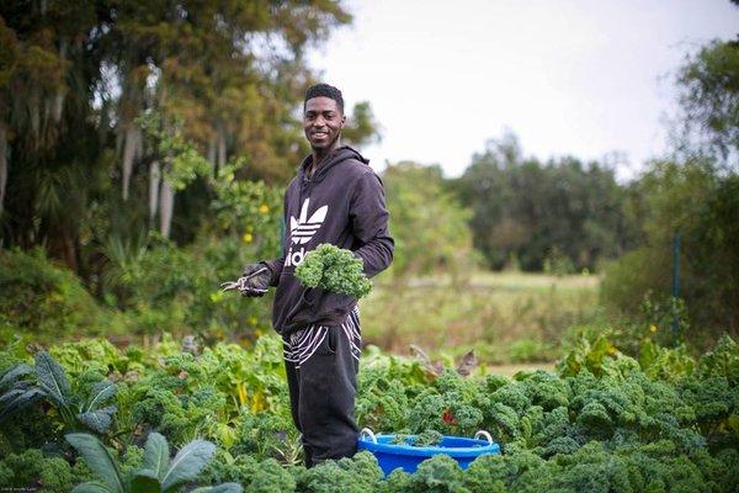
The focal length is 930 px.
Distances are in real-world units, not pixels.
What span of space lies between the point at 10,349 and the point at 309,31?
9.95m

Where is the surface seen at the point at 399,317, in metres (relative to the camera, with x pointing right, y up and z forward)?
(0.48, -1.12, 14.80)

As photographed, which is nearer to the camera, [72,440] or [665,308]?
[72,440]

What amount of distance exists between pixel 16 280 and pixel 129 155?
2.83 m

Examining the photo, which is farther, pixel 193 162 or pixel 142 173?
pixel 142 173

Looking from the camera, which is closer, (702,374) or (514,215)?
(702,374)

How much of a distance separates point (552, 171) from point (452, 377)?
48852 millimetres

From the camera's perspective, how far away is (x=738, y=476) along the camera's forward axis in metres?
4.02

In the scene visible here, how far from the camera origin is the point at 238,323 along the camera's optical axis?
983 cm

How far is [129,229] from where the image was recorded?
48.2 feet

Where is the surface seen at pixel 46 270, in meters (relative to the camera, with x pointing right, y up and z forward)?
(-4.30, -0.32, 12.41)

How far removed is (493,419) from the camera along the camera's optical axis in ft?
16.1

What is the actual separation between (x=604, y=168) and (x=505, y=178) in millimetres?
7814

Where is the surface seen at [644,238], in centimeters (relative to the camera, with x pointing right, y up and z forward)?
(393, 11, 1334)

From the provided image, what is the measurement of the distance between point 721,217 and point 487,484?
329 inches

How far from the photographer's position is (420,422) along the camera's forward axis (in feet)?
15.8

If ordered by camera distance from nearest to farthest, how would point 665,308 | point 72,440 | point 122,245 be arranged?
point 72,440 < point 665,308 < point 122,245

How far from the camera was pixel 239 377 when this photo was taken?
6215 mm

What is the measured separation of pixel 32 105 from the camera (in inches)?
491

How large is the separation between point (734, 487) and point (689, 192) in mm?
8027

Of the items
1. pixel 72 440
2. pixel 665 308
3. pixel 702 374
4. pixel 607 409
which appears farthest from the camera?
pixel 665 308

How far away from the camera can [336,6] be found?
15305mm

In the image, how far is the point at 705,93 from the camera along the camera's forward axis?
1150 centimetres
